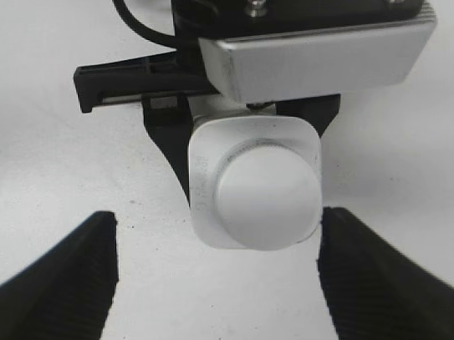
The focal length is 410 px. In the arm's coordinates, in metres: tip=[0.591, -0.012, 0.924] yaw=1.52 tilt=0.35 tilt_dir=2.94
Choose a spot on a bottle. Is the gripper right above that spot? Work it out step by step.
Bottle: pixel (203, 179)
Spot straight below the gripper: (214, 215)
Offset right in the picture: about -0.004 m
Offset up in the picture: about 0.011 m
Picture right, in the arm's axes = (cos(yaw), sin(yaw)) = (cos(1.52), sin(1.52)) = (0.051, 0.999)
Picture up, in the arm's axes = (-sin(yaw), cos(yaw)) = (-0.999, 0.051)
Move = offset right * picture right + offset up * picture up = -0.004 * (0.051, 0.999) + 0.011 * (-0.999, 0.051) = (-0.011, -0.003) m
Target = tip + move = (0.591, -0.012) + (-0.011, -0.003) = (0.580, -0.015) m
Length of the move = sqrt((-0.011)^2 + (-0.003)^2) = 0.011 m
Lined up (within 0.02 m)? 0.011 < 0.02, so yes
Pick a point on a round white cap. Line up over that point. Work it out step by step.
Round white cap: pixel (267, 195)
Spot straight below the gripper: (214, 215)
Offset right in the picture: about 0.020 m
Offset up in the picture: about 0.007 m
Picture right, in the arm's axes = (cos(yaw), sin(yaw)) = (cos(1.52), sin(1.52)) = (0.051, 0.999)
Picture up, in the arm's axes = (-sin(yaw), cos(yaw)) = (-0.999, 0.051)
Move = offset right * picture right + offset up * picture up = 0.020 * (0.051, 0.999) + 0.007 * (-0.999, 0.051) = (-0.006, 0.020) m
Target = tip + move = (0.591, -0.012) + (-0.006, 0.020) = (0.585, 0.008) m
Length of the move = sqrt((-0.006)^2 + 0.020^2) = 0.021 m
Lined up already (within 0.02 m)? 0.021 >= 0.02, so no
